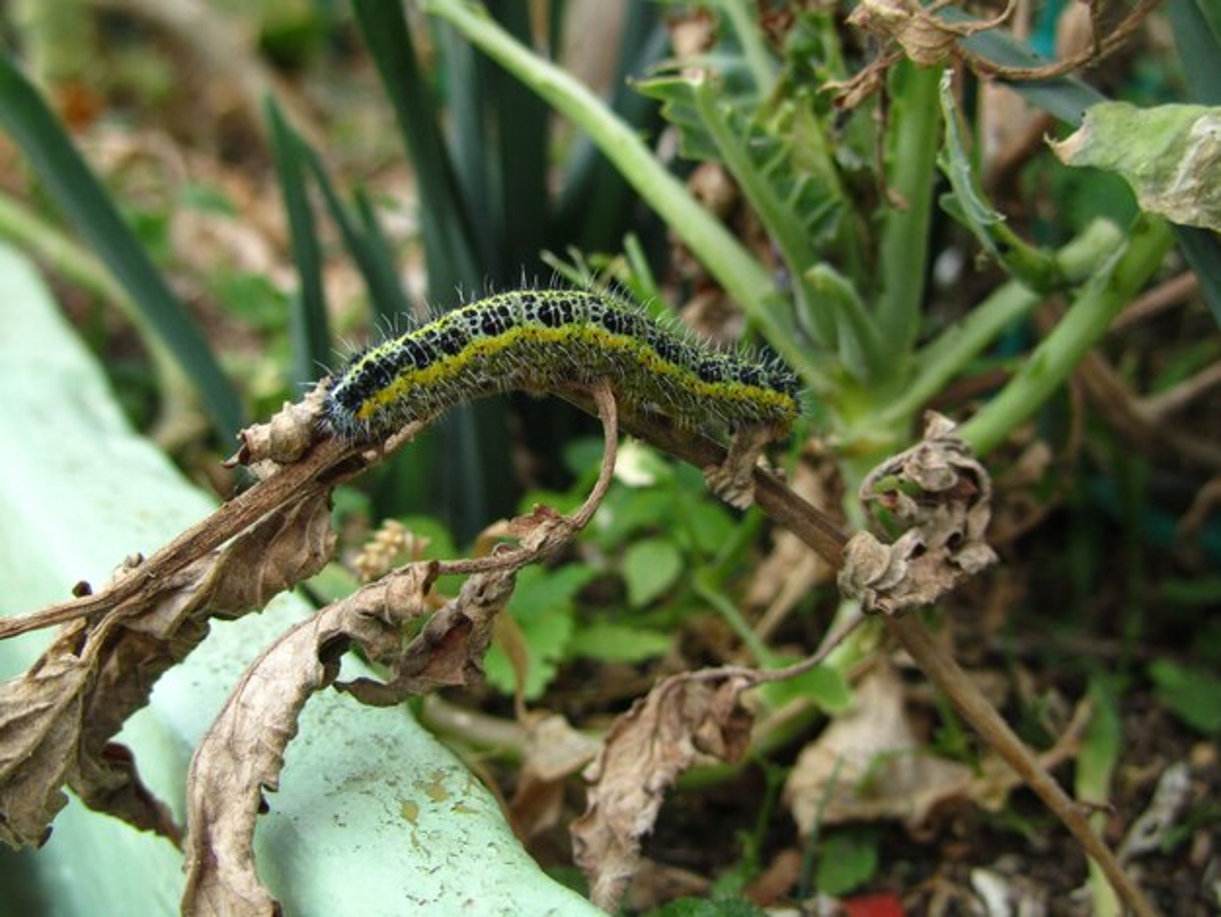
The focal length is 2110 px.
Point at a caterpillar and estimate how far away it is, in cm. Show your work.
Position in the image: (554, 365)
Endpoints: (348, 365), (796, 377)
Apparent span = √((796 - 348)² + (377 - 365)²) = 448 px
Real span ≈ 3.9 cm
Depth = focal length · real span / apparent span = 2110 · 3.9 / 448 = 18.4 cm
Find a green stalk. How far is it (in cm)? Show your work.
Position in the image: (913, 209)
Endpoints: (898, 365), (917, 69)
Apparent span = √((917 - 898)² + (365 - 69)²) = 297 px
Real span ≈ 2.9 cm
Depth = focal length · real span / apparent span = 2110 · 2.9 / 297 = 20.6 cm
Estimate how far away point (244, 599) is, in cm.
18.1
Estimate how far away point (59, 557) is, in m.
0.216
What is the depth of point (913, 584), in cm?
18.6
